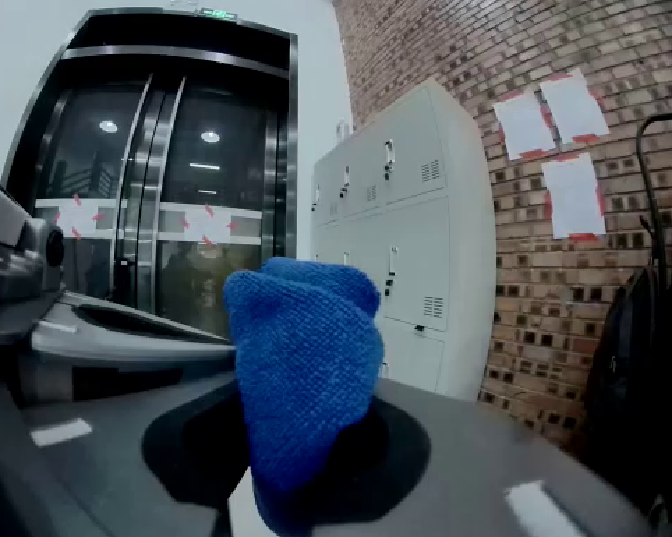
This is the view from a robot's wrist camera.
How far back from the lens is the spot at pixel x=234, y=299 in centimetres? Number only.
Answer:
7.7
what's the real distance the spot at pixel x=128, y=315 to the blue cloth at x=308, y=359
Answer in centimetres. Number only.
Answer:
9.1
the depth at the blue cloth at x=308, y=359 in centimetres? Number only.
Answer:
6.3
What's the z-distance of the spot at pixel x=131, y=281 from the camera in centimetres? Number only.
Answer:
90.0
What's the camera's distance to the spot at pixel x=128, y=315 in centimetres? Number only.
Answer:
7.1
Next, the distance between the spot at pixel x=234, y=299 and the spot at pixel x=131, y=281. Answer in centimetres. Number only.
Answer:
143.2
I'm trying to figure out if the spot at pixel x=165, y=195 or the spot at pixel x=269, y=207 is closer to the camera. Which?
Answer:
spot at pixel x=165, y=195
Which is the closer of the two, the spot at pixel x=275, y=159 or the spot at pixel x=261, y=363?
Answer:
spot at pixel x=261, y=363
